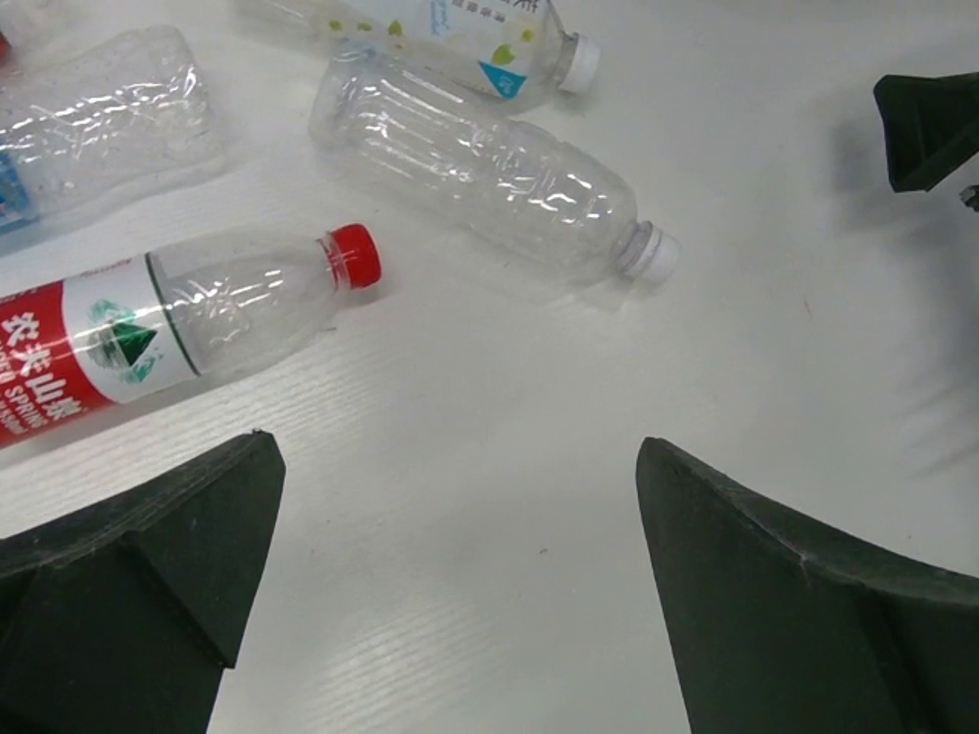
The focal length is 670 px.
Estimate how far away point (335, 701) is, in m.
0.334
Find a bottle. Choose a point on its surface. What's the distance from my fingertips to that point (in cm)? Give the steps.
Where the fingertips would meet: at (455, 448), depth ≈ 14.9 cm
Bottle: at (208, 306), depth ≈ 29.7 cm
Forward = object depth − fingertip depth = 29.7 − 14.9 = 14.8 cm
Right of the fingertips ≈ -11.6 cm
Down from the fingertips ≈ -4.7 cm
Total distance = √(forward² + right² + down²) = √(14.8² + (-11.6)² + (-4.7)²) = 19.4 cm
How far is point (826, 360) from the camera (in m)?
0.434
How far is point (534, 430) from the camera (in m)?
0.381
